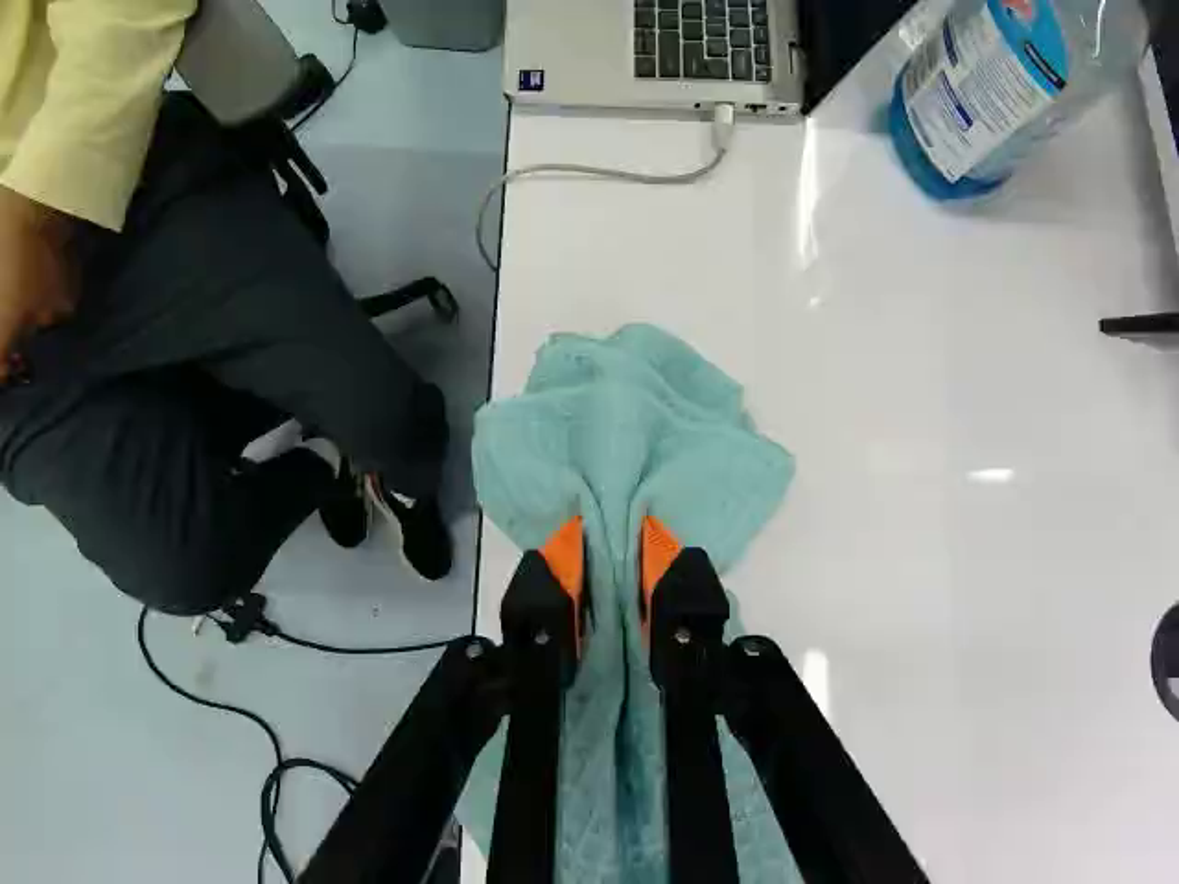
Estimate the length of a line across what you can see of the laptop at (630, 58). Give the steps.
True size ≈ 24.6 cm
Endpoints: (505, 58), (857, 58)
Apparent size = 857 − 505 = 352 px
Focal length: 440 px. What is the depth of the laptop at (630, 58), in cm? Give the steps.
Depth = focal length × true size ÷ apparent size = 440 × 24.6 ÷ 352 = 30.8 cm
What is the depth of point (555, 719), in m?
0.104
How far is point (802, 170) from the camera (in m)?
0.328
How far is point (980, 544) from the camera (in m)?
0.293
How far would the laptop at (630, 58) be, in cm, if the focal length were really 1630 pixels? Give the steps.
Depth = focal length × true size ÷ apparent size = 1630 × 24.6 ÷ 352 = 113.9 cm
